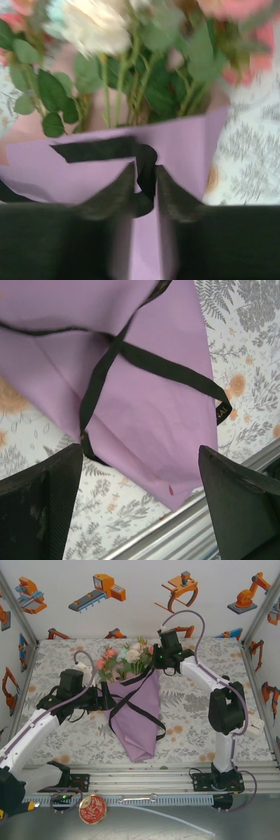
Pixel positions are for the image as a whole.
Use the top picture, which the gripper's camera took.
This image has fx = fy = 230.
Question: How far back from the lens is the lilac paper at (76, 166) in cm? Round it. Tell me briefly.
Answer: 27cm.

Question: Does the lilac paper at (76, 166) sit on the left-hand side of the gripper in this picture?
Answer: Yes.

